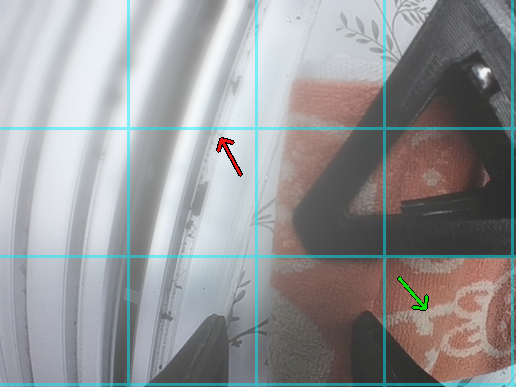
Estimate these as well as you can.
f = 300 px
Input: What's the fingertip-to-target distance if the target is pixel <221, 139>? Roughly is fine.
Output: 8 cm
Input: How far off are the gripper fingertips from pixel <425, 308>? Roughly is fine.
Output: 5 cm
